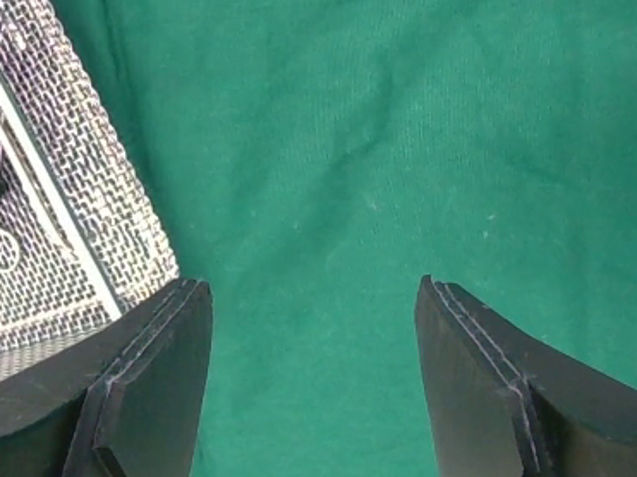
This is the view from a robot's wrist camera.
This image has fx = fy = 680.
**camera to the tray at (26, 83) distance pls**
12 inches

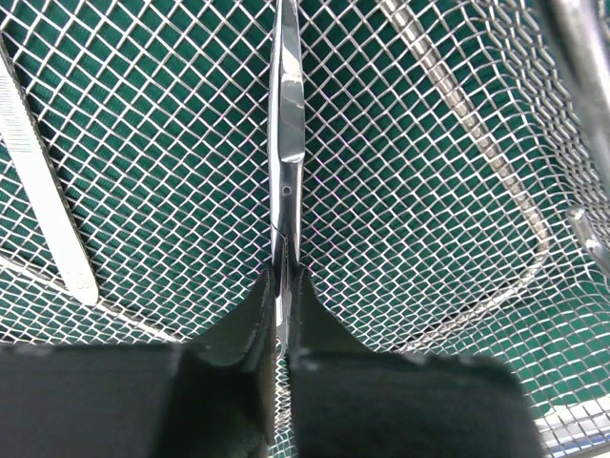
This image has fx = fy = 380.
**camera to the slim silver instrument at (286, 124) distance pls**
4 inches

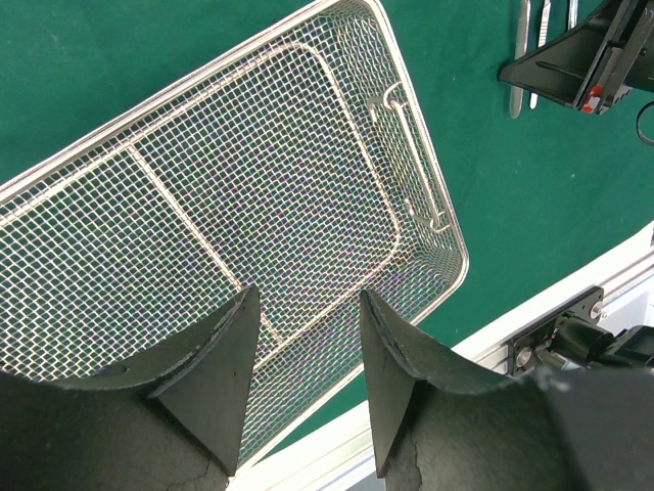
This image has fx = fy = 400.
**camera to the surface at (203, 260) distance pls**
12 inches

